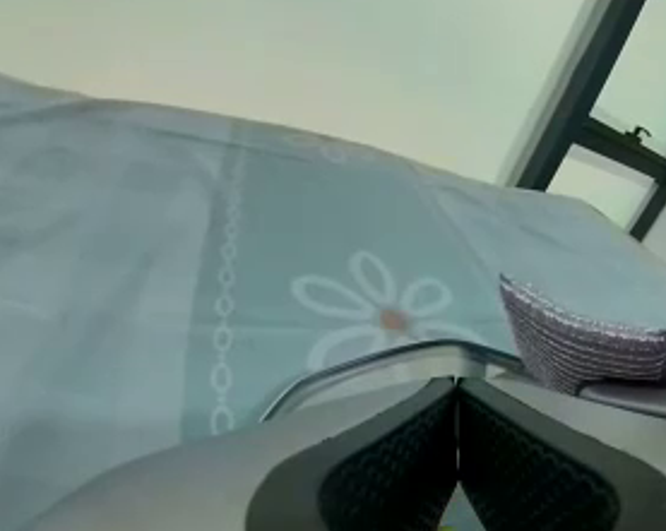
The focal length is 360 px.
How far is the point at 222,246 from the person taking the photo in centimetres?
30.6

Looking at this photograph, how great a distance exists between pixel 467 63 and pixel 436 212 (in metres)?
0.629

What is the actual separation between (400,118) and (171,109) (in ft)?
2.007

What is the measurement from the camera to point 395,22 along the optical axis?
2.436 feet

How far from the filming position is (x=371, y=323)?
27.9 centimetres

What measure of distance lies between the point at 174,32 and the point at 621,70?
1.333 m

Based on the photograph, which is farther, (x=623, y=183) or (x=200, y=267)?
(x=623, y=183)

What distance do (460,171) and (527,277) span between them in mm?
752

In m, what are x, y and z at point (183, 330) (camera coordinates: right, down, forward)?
(-0.092, 0.041, 0.234)

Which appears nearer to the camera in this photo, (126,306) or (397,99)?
(126,306)

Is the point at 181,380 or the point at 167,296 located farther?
the point at 167,296

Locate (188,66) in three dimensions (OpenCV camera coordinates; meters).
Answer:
(-0.348, -0.425, 0.760)

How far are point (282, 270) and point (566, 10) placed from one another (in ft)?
3.580

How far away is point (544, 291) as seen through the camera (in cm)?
37.0

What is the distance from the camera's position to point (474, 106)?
913 millimetres

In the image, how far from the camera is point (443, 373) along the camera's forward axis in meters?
0.251

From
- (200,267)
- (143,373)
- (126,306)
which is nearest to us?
(143,373)

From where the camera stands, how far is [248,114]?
0.853m

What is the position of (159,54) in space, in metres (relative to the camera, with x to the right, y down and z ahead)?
(-0.410, -0.438, 0.733)

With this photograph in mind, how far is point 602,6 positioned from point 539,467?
123.8 cm

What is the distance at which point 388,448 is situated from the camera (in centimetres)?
8.0

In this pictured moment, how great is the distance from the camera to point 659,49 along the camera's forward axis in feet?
2.563

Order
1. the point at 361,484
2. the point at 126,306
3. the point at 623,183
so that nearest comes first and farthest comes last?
1. the point at 361,484
2. the point at 126,306
3. the point at 623,183
